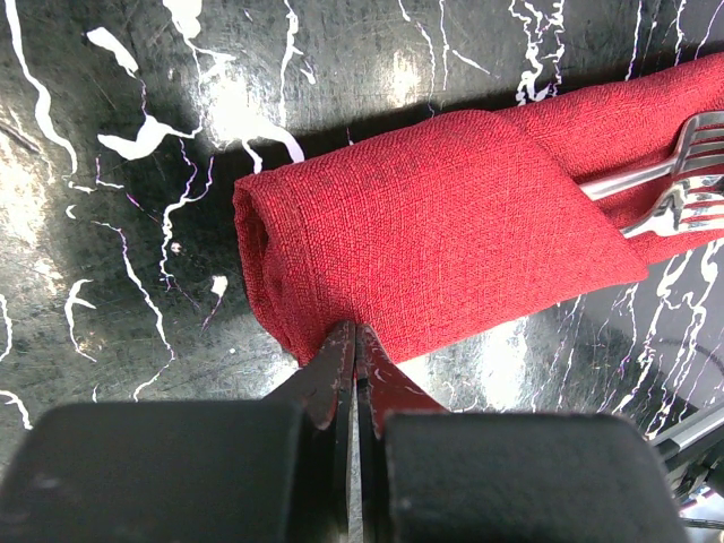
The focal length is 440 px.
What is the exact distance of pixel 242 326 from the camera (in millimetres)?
149

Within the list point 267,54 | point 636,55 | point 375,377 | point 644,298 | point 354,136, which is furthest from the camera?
point 644,298

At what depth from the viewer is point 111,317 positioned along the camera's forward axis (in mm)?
128

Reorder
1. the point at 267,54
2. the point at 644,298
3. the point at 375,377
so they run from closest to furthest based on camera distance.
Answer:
1. the point at 375,377
2. the point at 267,54
3. the point at 644,298

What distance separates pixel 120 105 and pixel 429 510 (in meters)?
0.12

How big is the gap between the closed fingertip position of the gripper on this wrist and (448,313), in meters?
0.03

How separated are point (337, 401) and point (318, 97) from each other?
0.287 ft

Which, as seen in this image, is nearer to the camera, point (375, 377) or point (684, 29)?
point (375, 377)

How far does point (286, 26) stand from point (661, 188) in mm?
170

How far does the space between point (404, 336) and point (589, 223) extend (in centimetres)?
8.1

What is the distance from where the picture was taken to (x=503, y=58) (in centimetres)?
14.8

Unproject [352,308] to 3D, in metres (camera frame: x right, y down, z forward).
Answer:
(-0.003, 0.010, 0.137)

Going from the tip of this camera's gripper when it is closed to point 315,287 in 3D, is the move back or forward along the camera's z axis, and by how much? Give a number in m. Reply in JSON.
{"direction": "back", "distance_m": 0.020}

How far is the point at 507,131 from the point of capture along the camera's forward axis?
5.47 inches

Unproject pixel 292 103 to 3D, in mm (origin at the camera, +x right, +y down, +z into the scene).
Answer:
(-20, -49, 124)

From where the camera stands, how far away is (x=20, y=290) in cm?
11.4

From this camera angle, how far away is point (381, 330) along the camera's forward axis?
14.7 centimetres

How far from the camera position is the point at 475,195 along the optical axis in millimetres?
140

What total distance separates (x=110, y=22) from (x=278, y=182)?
51 millimetres

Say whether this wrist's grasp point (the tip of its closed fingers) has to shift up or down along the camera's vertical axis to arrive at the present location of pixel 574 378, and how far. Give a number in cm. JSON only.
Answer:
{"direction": "down", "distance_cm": 4.4}

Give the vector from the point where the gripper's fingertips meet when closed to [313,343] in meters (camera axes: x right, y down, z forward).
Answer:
(-0.014, 0.002, -0.011)

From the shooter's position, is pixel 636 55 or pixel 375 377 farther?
pixel 636 55

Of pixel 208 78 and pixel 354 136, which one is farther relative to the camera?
pixel 354 136

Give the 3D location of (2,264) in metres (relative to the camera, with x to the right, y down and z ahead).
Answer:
(-0.091, -0.003, 0.110)

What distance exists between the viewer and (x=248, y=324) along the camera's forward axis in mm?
150

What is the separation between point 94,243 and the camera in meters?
0.12

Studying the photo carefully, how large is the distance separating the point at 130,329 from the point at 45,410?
3.5 cm
